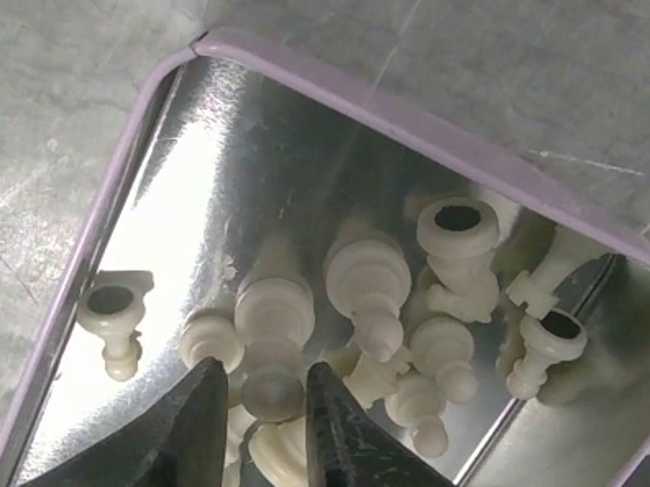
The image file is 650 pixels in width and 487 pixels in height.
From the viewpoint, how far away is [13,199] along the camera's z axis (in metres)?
0.163

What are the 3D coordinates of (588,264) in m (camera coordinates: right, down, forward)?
(0.064, 0.005, 0.175)

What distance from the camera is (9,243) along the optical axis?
0.167m

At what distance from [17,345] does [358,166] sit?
9.7 cm

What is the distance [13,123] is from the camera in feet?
0.518

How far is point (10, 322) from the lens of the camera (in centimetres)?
17.4

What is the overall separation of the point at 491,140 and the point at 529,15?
0.091 feet

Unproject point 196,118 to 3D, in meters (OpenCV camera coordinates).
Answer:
(-0.029, -0.027, 0.158)

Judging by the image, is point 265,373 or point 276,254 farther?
point 276,254

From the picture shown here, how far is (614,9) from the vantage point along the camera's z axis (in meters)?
0.161

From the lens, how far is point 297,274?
0.172 metres

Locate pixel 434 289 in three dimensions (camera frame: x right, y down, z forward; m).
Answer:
(0.026, 0.011, 0.169)

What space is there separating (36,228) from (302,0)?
0.265 feet

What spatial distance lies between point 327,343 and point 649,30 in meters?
0.103

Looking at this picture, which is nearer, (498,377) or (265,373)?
(265,373)

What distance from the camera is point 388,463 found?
3.47 inches

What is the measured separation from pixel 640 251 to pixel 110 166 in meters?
0.107

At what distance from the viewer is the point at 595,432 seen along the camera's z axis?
0.515ft

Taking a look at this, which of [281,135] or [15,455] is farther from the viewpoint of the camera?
[15,455]

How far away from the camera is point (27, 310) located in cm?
17.3

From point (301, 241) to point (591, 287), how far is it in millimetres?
73
